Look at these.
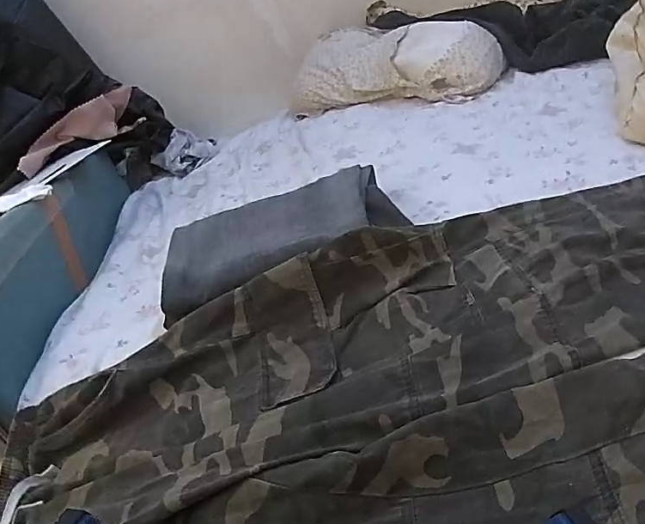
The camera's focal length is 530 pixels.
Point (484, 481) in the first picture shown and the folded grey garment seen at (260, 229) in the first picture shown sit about 0.42 m from each other.
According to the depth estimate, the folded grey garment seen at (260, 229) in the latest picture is 0.65 m from the camera.
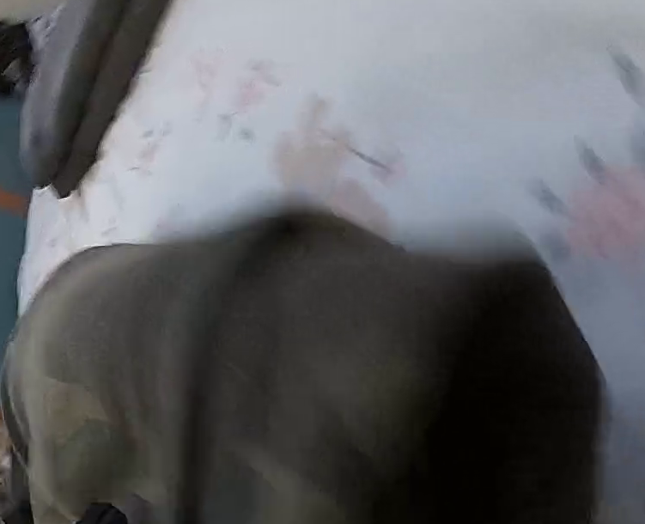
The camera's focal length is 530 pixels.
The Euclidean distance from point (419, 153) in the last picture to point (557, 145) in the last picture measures 0.04 m.
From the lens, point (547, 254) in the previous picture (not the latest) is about 0.49 m away.
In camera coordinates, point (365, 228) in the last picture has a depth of 0.13 m.
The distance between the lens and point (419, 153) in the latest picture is 0.12 m.
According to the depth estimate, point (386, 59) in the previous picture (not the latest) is 1.21 m from the camera.
